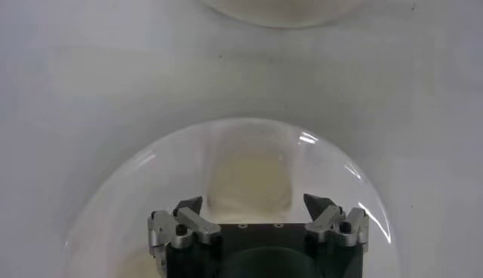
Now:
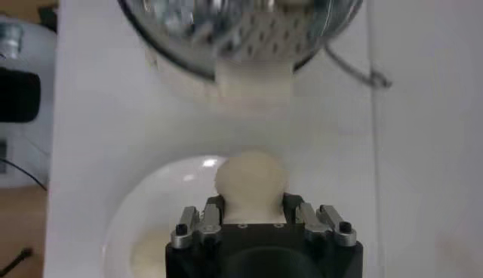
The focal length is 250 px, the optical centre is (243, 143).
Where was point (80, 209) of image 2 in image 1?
[19, 210]
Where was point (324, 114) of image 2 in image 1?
[436, 55]
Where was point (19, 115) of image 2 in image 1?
out of view
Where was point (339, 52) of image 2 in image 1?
out of view
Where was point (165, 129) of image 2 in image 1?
[171, 70]
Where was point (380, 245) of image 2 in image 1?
out of view
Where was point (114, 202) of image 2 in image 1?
[81, 198]
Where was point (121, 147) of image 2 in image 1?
[93, 100]
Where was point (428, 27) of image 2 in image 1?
out of view
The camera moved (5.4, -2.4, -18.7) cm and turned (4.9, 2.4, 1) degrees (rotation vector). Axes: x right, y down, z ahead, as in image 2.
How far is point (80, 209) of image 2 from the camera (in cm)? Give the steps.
In image 1: (19, 210)
Lens distortion: small
Without the rotation = (19, 210) rotated by (-4.9, -2.4, -1) degrees = (-6, 241)
Parallax in x = -6 - 80 = -86 px
Pixels from centre = -6 - 243 = -249 px
Depth = (focal length · move right - pixels from centre · move ahead) / parallax = (250 · 5.4 - (-249) · (-18.7)) / (-86) = (1350 - 4656.3) / (-86) = -3306.3 / (-86) = 38.4 cm
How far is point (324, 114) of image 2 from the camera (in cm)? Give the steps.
In image 1: (436, 55)
Lens distortion: small
Without the rotation = (436, 55) rotated by (-4.9, -2.4, -1) degrees = (414, 78)
Parallax in x = 414 - 324 = 90 px
Pixels from centre = 414 - 243 = 171 px
Depth = (focal length · move right - pixels from centre · move ahead) / parallax = (250 · 5.4 - 171 · (-18.7)) / 90 = (1350 - (-3197.7)) / 90 = 4547.7 / 90 = 50.5 cm
